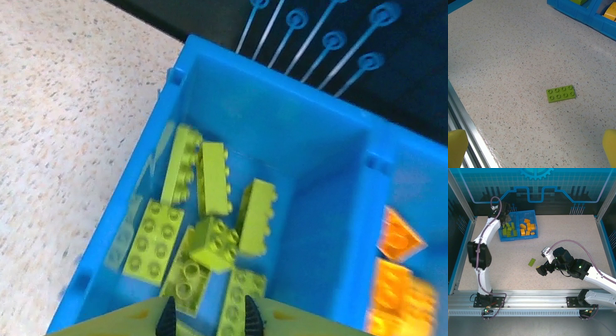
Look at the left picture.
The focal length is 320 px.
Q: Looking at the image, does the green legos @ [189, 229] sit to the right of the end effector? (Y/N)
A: N
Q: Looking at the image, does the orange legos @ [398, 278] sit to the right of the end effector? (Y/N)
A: Y
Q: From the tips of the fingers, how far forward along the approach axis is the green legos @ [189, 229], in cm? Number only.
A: 16.2
